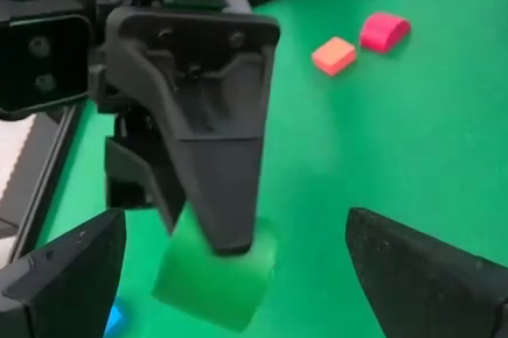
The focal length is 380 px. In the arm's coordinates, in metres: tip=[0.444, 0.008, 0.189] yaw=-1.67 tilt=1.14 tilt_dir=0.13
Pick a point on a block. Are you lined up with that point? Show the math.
Block: at (334, 55)
Going straight down, the gripper lands at: (234, 231)
Error right in the image ~ 0.061 m
Error up in the image ~ 0.275 m
Image right, in the arm's axes = (cos(yaw), sin(yaw)) = (cos(-1.67), sin(-1.67)) = (-0.099, -0.995)
Image up, in the arm's axes = (-sin(yaw), cos(yaw)) = (0.995, -0.099)
Move = error right * image right + error up * image up = 0.061 * (-0.099, -0.995) + 0.275 * (0.995, -0.099) = (0.268, -0.088) m
Target = tip + move = (0.444, 0.008) + (0.268, -0.088) = (0.712, -0.080) m
Distance to move = sqrt(0.268**2 + (-0.088)**2) = 0.282 m
Lined up (within 0.02 m)? 0.282 >= 0.02, so no
